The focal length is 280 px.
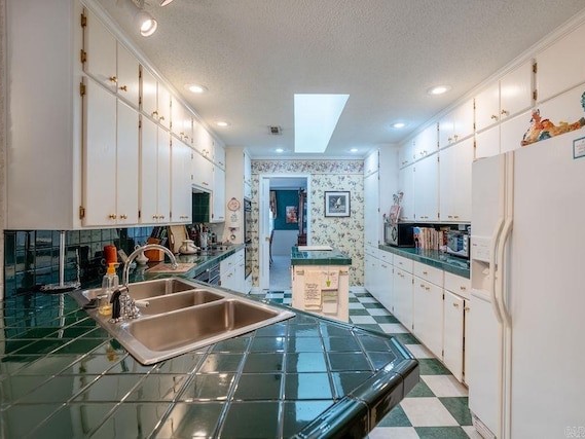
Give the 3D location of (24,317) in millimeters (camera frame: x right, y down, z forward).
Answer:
(-1076, 392, 1152)

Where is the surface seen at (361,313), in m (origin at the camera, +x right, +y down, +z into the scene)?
(0.91, 1.24, 3.66)

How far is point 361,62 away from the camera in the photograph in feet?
6.43

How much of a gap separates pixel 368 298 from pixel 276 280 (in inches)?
85.6

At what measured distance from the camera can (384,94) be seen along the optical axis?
8.06 feet

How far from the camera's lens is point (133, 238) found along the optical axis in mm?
2495

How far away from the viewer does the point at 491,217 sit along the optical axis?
145 cm

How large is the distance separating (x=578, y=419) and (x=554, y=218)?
737mm

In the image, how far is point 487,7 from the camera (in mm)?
1423

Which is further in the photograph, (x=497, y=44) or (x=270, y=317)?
(x=497, y=44)

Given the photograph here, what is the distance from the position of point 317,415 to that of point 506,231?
1.26 meters

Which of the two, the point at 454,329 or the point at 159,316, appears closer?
the point at 159,316

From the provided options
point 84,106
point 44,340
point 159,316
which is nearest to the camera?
point 44,340

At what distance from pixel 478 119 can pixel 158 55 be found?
2.51m

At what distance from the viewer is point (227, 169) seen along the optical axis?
4.33 m

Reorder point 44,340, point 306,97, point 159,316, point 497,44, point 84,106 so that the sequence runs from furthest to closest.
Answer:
point 306,97, point 497,44, point 84,106, point 159,316, point 44,340

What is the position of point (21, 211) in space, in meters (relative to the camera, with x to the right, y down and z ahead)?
(-1.31, -0.04, 1.39)

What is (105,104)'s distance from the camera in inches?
60.8

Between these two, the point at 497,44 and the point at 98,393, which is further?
the point at 497,44

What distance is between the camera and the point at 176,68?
2.09m

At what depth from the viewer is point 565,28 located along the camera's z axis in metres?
1.50

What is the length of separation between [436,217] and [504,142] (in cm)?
105

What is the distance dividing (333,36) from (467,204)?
5.67 ft
